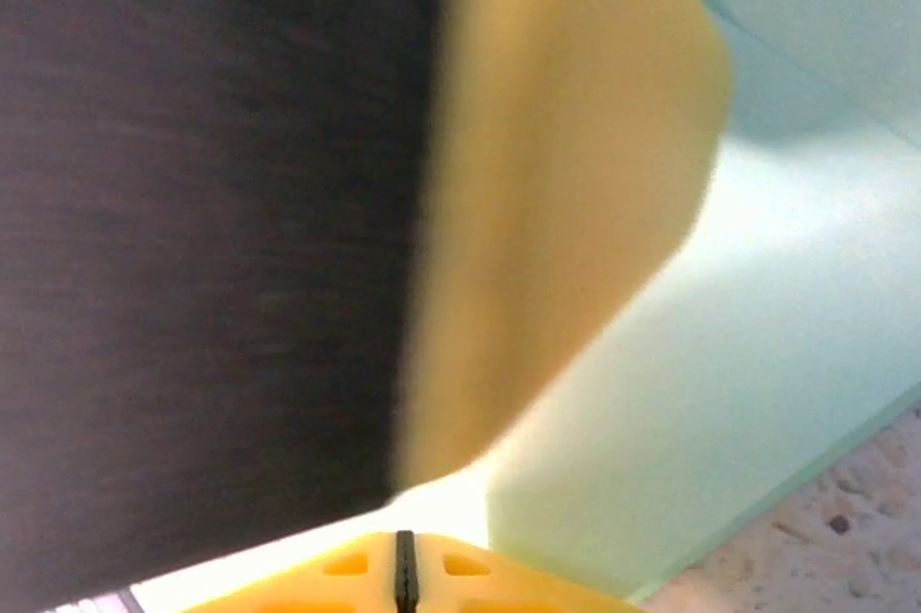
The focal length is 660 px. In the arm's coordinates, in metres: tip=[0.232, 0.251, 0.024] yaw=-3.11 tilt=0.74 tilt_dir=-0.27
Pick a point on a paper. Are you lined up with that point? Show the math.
Paper: pixel (798, 330)
Spot straight below the gripper: (484, 509)
Offset right in the picture ≈ 0.041 m
Offset up in the picture ≈ 0.038 m
Picture right, in the arm's axes = (cos(yaw), sin(yaw)) = (cos(-3.11), sin(-3.11)) = (-1.000, -0.032)
Picture up, in the arm's axes = (-sin(yaw), cos(yaw)) = (0.032, -1.000)
Move = offset right · picture right + offset up · picture up = 0.041 · (-1.000, -0.032) + 0.038 · (0.032, -1.000) = (-0.040, -0.039) m
Target = tip + move = (0.232, 0.251) + (-0.040, -0.039) = (0.192, 0.212) m
Length of the move = √((-0.040)² + (-0.039)²) = 0.056 m
Lined up (within 0.02 m)? 0.056 ≥ 0.02, so no
